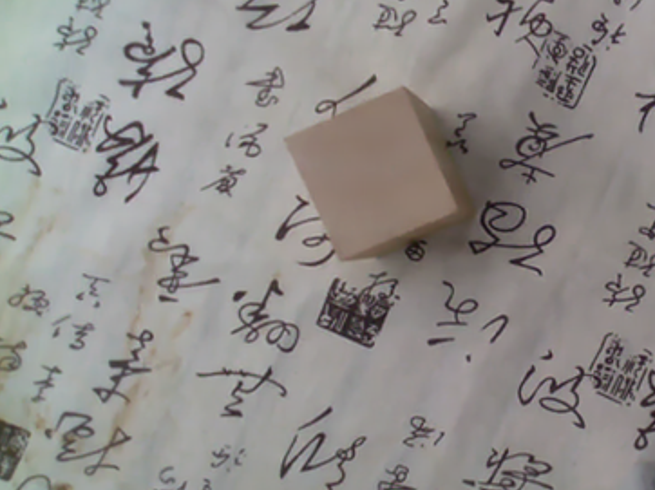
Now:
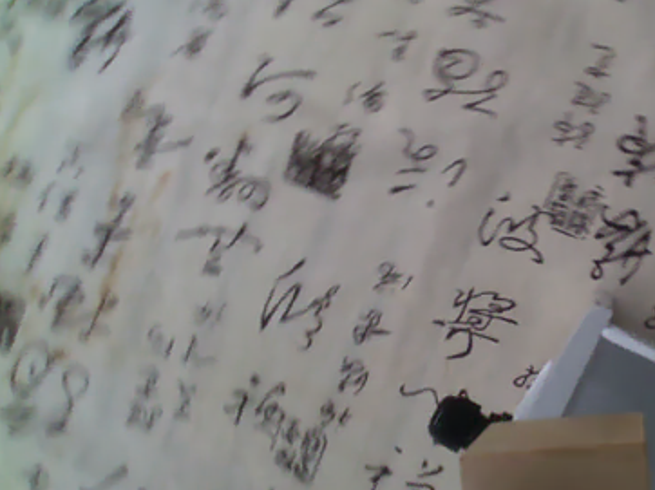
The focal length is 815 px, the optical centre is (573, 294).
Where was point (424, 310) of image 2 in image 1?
[454, 468]
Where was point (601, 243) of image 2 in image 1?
[647, 410]
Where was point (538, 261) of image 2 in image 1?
[579, 425]
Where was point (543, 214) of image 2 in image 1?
[587, 376]
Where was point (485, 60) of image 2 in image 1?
[533, 214]
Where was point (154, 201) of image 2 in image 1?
[175, 338]
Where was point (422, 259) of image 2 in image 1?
[456, 415]
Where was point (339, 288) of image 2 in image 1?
[365, 440]
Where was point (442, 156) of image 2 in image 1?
[484, 310]
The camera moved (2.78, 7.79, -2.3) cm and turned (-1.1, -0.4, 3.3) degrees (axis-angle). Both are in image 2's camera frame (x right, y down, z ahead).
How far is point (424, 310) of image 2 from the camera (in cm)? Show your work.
In image 1: (454, 468)
Lens distortion: small
Corrected for the turn = (454, 468) rotated by (1.1, 0.4, -3.3) degrees = (470, 458)
Shift in y = 458 - 310 = 148 px
Pixels from centre = 458 - 294 = 164 px
Depth = (focal length * move down - pixels from centre * move ahead) / shift = (815 * 7.79 - 164 * (-2.3)) / 148 = (6348.85 - (-377.2)) / 148 = 6726.05 / 148 = 45.4 cm
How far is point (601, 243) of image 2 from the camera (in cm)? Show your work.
In image 1: (647, 410)
Lens distortion: small
Corrected for the turn = (647, 410) rotated by (1.1, 0.4, -3.3) degrees = (659, 390)
Shift in y = 390 - 243 = 147 px
Pixels from centre = 390 - 294 = 96 px
Depth = (focal length * move down - pixels from centre * move ahead) / shift = (815 * 7.79 - 96 * (-2.3)) / 147 = (6348.85 - (-220.8)) / 147 = 6569.65 / 147 = 44.7 cm
